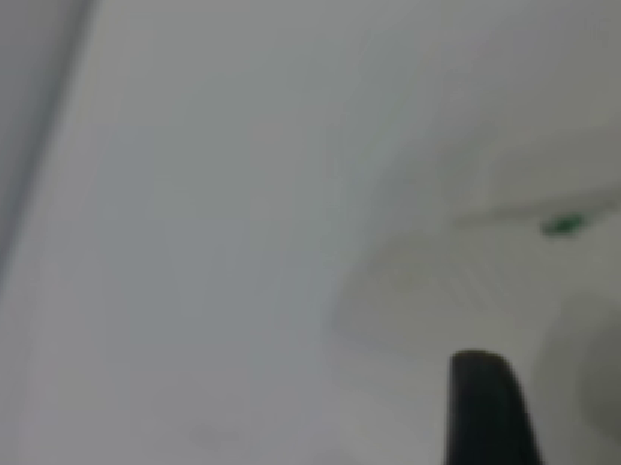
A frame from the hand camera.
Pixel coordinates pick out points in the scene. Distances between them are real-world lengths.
As the crow flies, point (300, 112) to point (48, 126) is 22 centimeters.
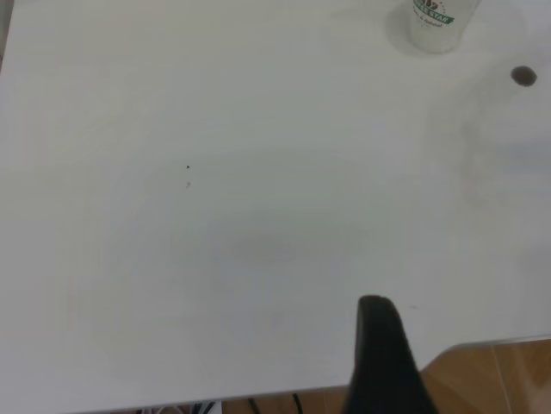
As the crow flies, point (305, 44) to point (401, 51) is 11 centimeters.
